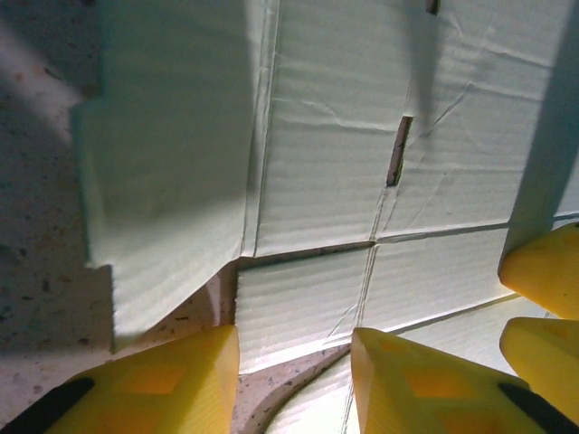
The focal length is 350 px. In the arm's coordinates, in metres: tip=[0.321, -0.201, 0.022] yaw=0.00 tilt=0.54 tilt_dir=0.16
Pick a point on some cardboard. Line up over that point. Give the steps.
Cardboard: pixel (238, 136)
Spot straight below the gripper: (274, 321)
Gap right in the image ≈ -0.008 m
Gap up in the image ≈ 0.054 m
Image right, in the arm's axes = (cos(yaw), sin(yaw)) = (cos(0.00), sin(0.00)) = (1.000, 0.000)
Image up, in the arm's axes = (-sin(yaw), cos(yaw)) = (0.000, 1.000)
Move = gap right * image right + gap up * image up = -0.008 * (1.000, 0.000) + 0.054 * (0.000, 1.000) = (-0.008, 0.054) m
Goal = tip + move = (0.321, -0.201) + (-0.008, 0.054) = (0.313, -0.147) m
Length of the move = sqrt((-0.008)^2 + 0.054^2) = 0.055 m
Lined up before the move (within 0.02 m)? 0.055 >= 0.02, so no
